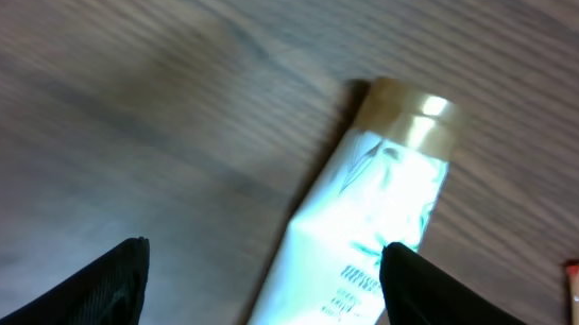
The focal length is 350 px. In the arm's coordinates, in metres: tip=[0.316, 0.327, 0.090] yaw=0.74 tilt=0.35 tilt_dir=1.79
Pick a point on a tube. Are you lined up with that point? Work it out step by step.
Tube: pixel (364, 211)
Going straight down, the gripper lands at: (234, 173)
Offset right in the picture ≈ 0.061 m
Offset up in the picture ≈ -0.013 m
Picture right, in the arm's axes = (cos(yaw), sin(yaw)) = (cos(0.74), sin(0.74)) = (0.738, 0.674)
Picture up, in the arm's axes = (-sin(yaw), cos(yaw)) = (-0.674, 0.738)
Move = offset right × picture right + offset up × picture up = 0.061 × (0.738, 0.674) + (-0.013) × (-0.674, 0.738) = (0.054, 0.032) m
Target = tip + move = (0.316, 0.327) + (0.054, 0.032) = (0.370, 0.359) m
Distance to move = √(0.054² + 0.032²) = 0.063 m
Lined up (within 0.02 m)? 0.063 ≥ 0.02, so no
